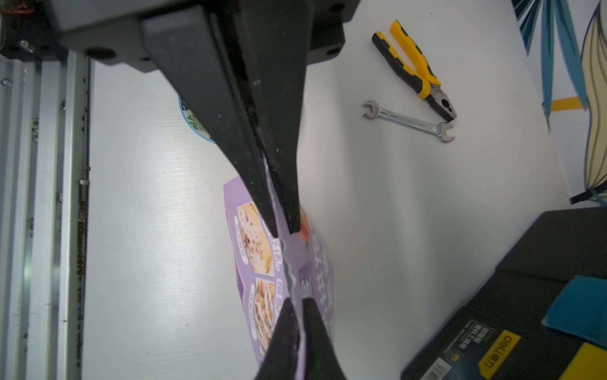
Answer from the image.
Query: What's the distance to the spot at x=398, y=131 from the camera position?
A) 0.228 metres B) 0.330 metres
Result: B)
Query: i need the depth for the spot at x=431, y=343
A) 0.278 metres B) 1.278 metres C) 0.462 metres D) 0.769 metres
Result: A)
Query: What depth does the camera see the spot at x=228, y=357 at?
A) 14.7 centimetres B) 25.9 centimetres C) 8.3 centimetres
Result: B)
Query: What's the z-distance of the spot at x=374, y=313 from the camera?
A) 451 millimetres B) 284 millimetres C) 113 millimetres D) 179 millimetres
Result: B)
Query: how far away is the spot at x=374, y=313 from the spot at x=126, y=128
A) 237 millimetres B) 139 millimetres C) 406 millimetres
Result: C)
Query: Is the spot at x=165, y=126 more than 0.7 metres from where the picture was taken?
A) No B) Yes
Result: A)
